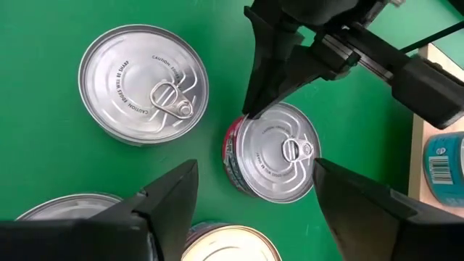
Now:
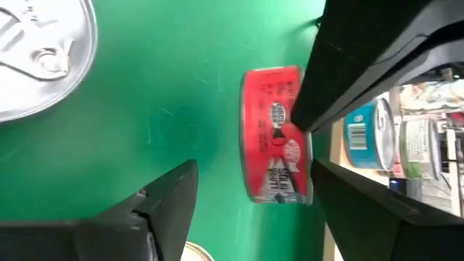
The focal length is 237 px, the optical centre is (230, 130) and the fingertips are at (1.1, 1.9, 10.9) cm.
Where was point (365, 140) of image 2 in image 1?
[450, 174]
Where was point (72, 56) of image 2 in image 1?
[195, 105]
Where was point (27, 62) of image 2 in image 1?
[176, 110]
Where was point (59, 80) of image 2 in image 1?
[187, 119]
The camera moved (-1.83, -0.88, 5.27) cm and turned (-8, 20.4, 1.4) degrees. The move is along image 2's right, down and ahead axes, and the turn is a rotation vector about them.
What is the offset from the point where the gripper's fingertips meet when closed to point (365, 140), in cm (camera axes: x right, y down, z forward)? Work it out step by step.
Match in image 1: (450, 174)
Lens distortion: small
Without the rotation = (450, 174) rotated by (8, -20.4, -1.4) degrees = (327, 131)
Shift in x = 327 - 365 = -38 px
Pixels from centre = 327 - 230 = 97 px
Depth = (focal length * move right - pixels from centre * move ahead) / shift = (237 * (-1.83) - 97 * 5.27) / (-38) = (-433.71 - 511.19) / (-38) = -944.9 / (-38) = 24.9 cm
Right of the camera = (x - centre x) * depth / focal length = (365 - 230) * 24.9 / 237 = 14.2 cm
Down from the camera = (y - centre y) * depth / focal length = (140 - 130) * 24.9 / 237 = 1.1 cm
From the fingertips = (right, down, depth) - fingertips = (14.2, 1.1, 24.9) - (1.1, 1.9, 10.9) = (13.1, -0.8, 14.0) cm
If I closed now, would that point be between the fingertips? no
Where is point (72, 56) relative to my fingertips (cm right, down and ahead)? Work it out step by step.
Match in image 1: (195, 105)
Lens distortion: small
Without the rotation = (195, 105) rotated by (8, -20.4, -1.4) degrees = (96, 67)
Shift in x = 96 - 72 = 24 px
Pixels from centre = 96 - 230 = -134 px
Depth = (focal length * move right - pixels from centre * move ahead) / shift = (237 * (-1.83) - (-134) * 5.27) / 24 = (-433.71 - (-706.18)) / 24 = 272.47 / 24 = 11.4 cm
Right of the camera ~ -7.8 cm
Down from the camera ~ -3.6 cm
From the fingertips = (right, down, depth) - fingertips = (-7.8, -3.6, 11.4) - (1.1, 1.9, 10.9) = (-8.9, -5.5, 0.5) cm
If I closed now, would that point be between the fingertips? no
